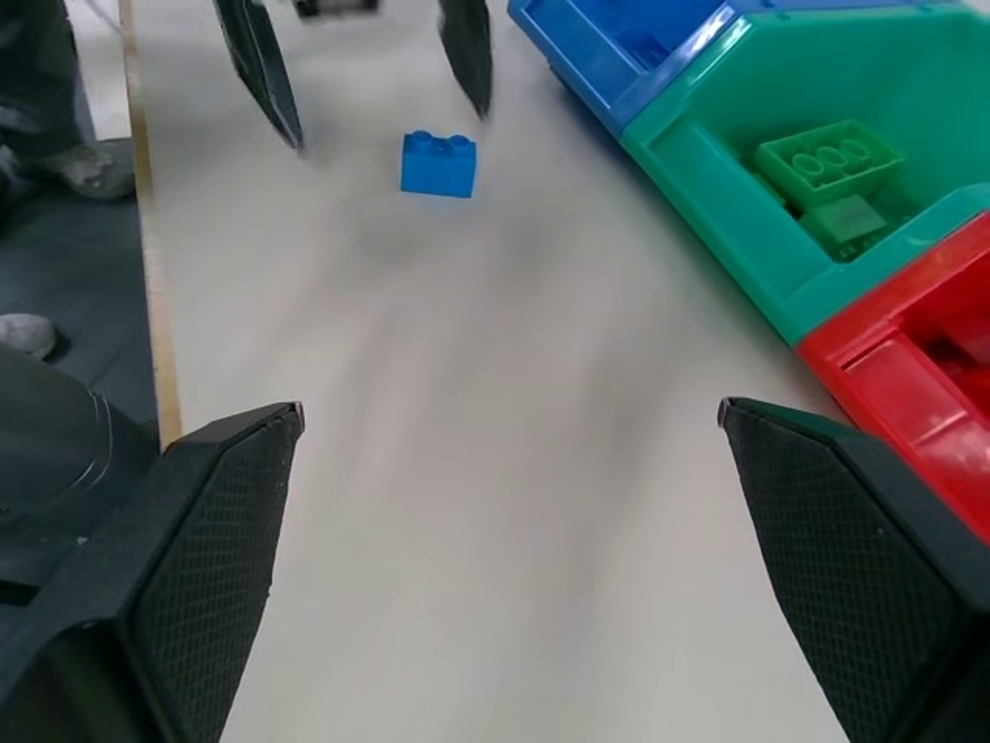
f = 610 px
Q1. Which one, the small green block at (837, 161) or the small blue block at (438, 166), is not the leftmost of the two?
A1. The small green block

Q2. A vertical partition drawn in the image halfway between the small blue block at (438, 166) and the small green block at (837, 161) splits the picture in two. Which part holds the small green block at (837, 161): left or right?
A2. Right

